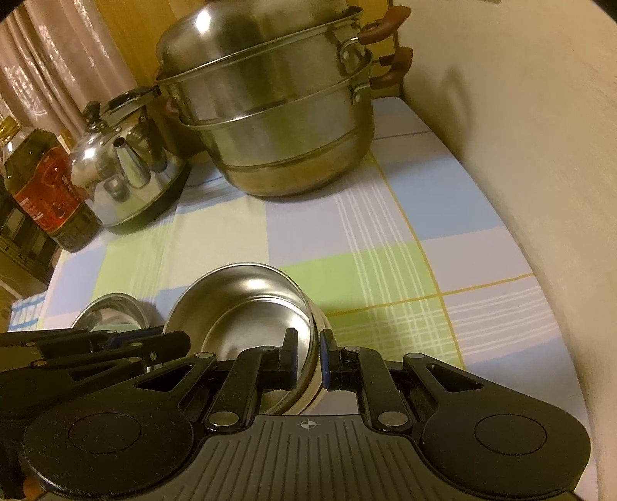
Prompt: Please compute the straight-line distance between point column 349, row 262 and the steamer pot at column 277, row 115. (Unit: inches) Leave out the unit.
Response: 7.3

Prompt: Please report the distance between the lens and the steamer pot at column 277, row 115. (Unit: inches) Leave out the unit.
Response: 11.3

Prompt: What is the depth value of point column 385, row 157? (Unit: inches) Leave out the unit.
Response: 16.0

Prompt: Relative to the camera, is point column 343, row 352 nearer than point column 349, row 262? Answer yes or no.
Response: yes

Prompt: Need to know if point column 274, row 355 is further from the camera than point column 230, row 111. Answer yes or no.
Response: no

